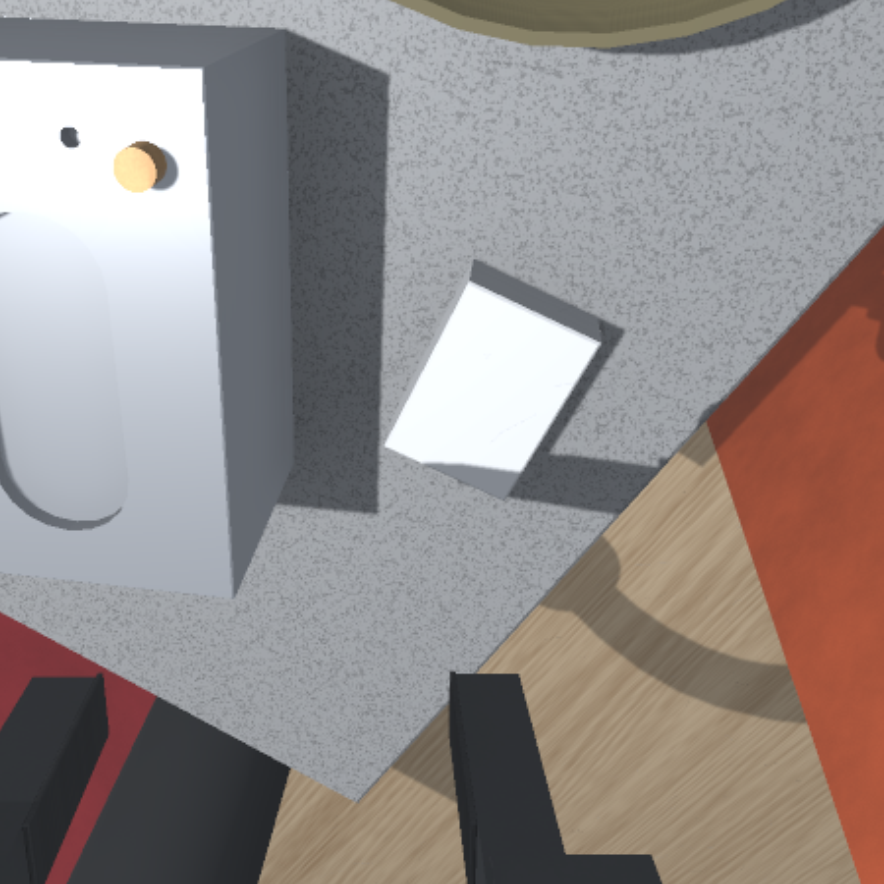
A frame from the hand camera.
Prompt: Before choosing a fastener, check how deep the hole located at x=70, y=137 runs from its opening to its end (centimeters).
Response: 0.5cm

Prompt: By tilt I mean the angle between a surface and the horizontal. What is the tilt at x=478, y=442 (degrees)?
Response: 0°

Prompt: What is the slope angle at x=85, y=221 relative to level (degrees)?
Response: 0°

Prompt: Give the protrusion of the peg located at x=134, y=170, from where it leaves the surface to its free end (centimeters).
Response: 0.7cm

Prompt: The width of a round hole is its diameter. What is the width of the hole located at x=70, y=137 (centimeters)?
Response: 0.5cm

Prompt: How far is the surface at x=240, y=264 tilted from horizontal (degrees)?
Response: 90°

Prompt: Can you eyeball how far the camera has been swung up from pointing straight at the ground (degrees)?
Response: 29°

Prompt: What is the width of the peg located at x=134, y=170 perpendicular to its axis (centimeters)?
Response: 1.0cm

